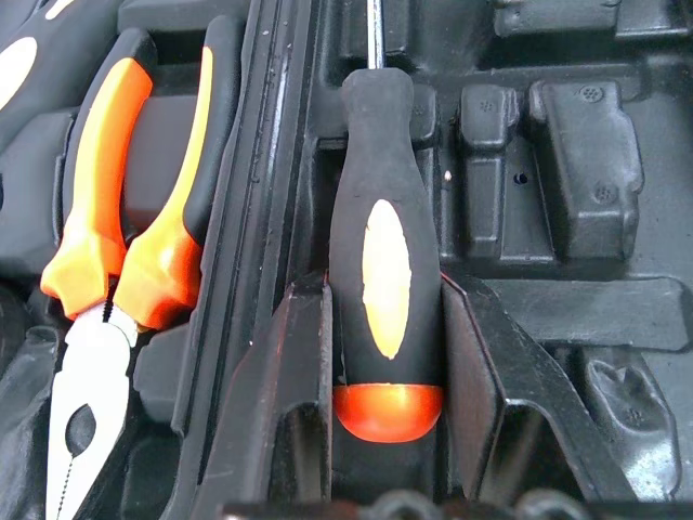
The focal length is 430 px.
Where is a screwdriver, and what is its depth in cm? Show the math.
Location: (383, 244)
Edges: (332, 223), (432, 220)
Size in pixels = sqrt((432 - 332)^2 + (223 - 220)^2) = 100 px
Actual size: about 2.1 cm
Depth = focal length * actual size / size in pixels = 430 * 2.1 / 100 = 9.0 cm
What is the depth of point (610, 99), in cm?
10.6
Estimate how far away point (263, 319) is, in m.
0.096
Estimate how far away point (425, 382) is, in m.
0.077
